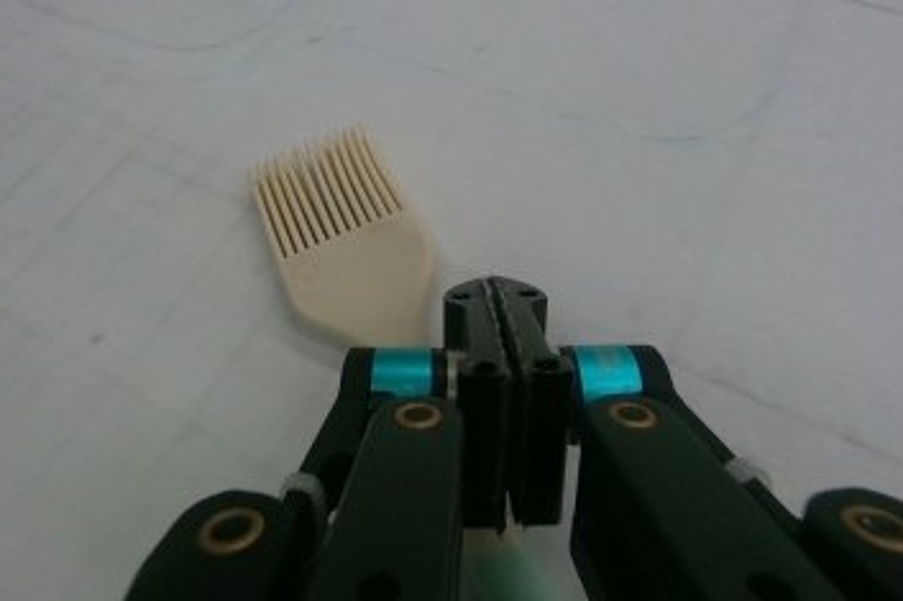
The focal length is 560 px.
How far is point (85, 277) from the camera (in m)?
0.12
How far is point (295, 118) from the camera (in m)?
0.14
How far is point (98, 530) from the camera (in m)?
0.10
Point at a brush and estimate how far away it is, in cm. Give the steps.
Location: (344, 241)
Opposite edges: (279, 276), (421, 223)
Span in pixels = sqrt((421 - 279)**2 + (276 - 223)**2) = 152 px
True span ~ 3.3 cm
Depth = focal length * true span / span in pixels = 560 * 3.3 / 152 = 12.2 cm
